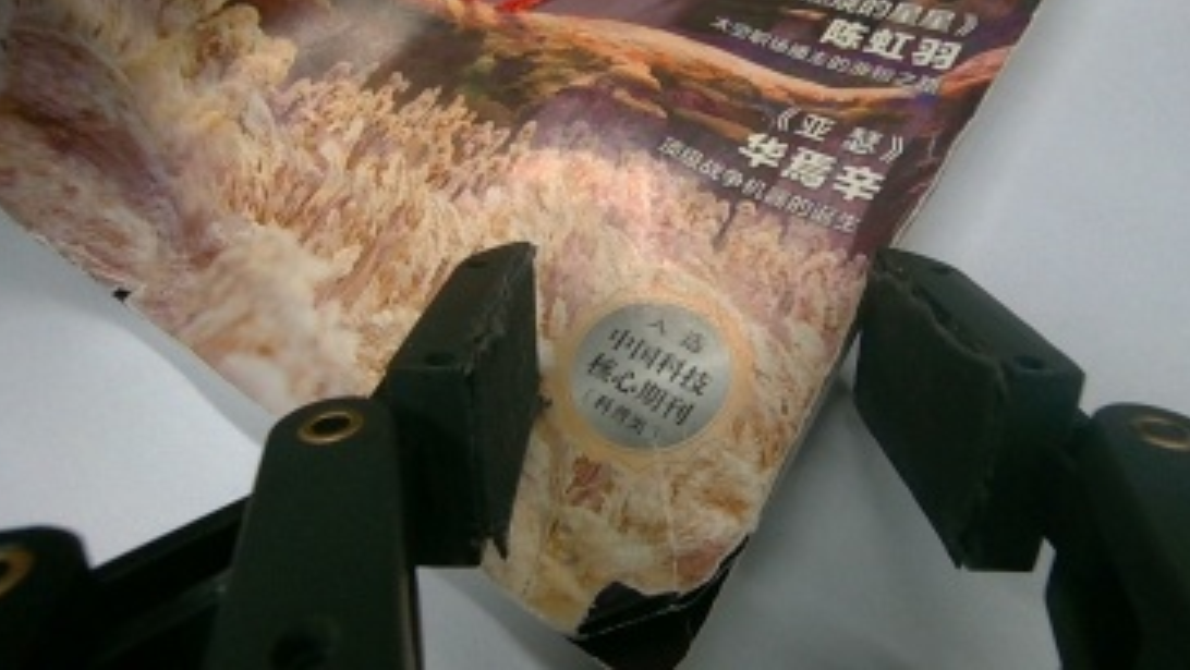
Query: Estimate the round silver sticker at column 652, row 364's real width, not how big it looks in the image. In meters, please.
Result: The round silver sticker at column 652, row 364: about 0.023 meters.
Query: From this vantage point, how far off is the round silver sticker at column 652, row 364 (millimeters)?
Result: That's 104 millimeters.
